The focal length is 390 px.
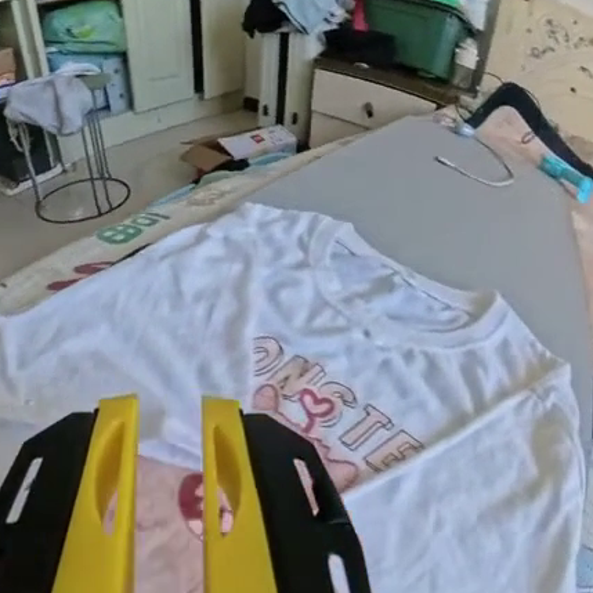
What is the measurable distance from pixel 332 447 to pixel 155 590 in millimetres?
164

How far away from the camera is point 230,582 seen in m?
0.055

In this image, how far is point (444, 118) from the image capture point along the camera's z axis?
4.404ft

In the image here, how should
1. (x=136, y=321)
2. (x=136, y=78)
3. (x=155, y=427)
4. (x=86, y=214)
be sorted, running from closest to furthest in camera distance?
(x=155, y=427)
(x=136, y=321)
(x=86, y=214)
(x=136, y=78)

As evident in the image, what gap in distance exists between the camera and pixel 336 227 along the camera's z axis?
0.513 m

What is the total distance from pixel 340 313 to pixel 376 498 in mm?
188

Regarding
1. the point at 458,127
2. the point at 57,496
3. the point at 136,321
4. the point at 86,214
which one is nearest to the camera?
the point at 57,496

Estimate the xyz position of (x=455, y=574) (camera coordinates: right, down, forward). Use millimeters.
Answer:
(127, 178, 224)

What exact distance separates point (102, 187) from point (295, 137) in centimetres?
99.3

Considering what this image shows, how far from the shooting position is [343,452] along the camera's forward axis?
0.282m

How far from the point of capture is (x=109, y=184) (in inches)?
72.25

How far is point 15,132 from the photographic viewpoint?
1.364m

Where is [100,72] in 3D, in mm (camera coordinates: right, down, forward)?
(-734, -1017, 1439)

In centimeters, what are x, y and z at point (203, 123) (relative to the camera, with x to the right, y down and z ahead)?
(-57.2, -124.9, 266.9)

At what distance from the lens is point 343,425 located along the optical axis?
0.988 ft

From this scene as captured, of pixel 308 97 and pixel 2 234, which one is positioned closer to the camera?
pixel 2 234

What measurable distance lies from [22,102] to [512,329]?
1.661 meters

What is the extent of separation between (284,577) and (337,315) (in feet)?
1.116

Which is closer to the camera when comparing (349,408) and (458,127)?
(349,408)

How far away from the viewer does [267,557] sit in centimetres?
6.2

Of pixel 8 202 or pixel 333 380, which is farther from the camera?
pixel 8 202

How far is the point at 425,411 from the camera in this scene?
32.8 centimetres

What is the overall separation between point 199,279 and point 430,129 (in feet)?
3.471
